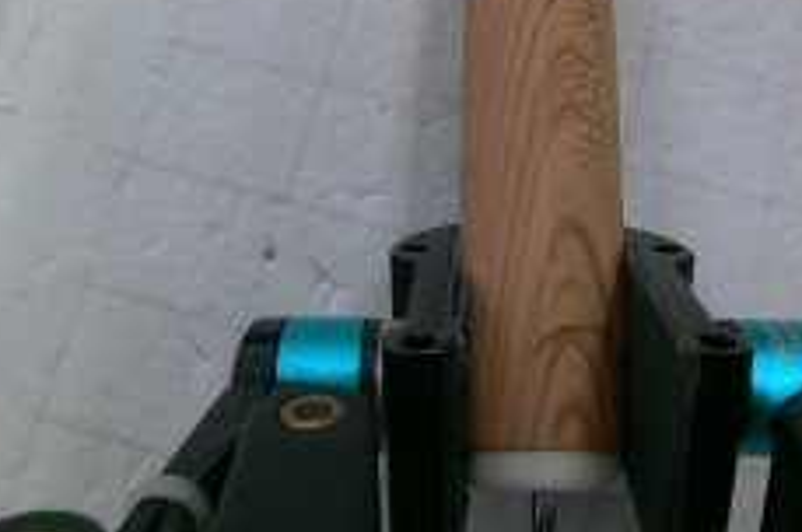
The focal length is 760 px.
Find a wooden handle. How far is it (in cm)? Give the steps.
Pixel: (541, 169)
Endpoints: (464, 145), (618, 145)
Size in the image = 618 - 464 = 154 px
Real size ≈ 1.7 cm
Distance from the camera = focal length · real size / size in the image = 760 · 1.7 / 154 = 8.4 cm
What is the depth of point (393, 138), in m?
0.116
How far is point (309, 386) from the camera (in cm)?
7.1
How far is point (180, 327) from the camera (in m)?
0.110
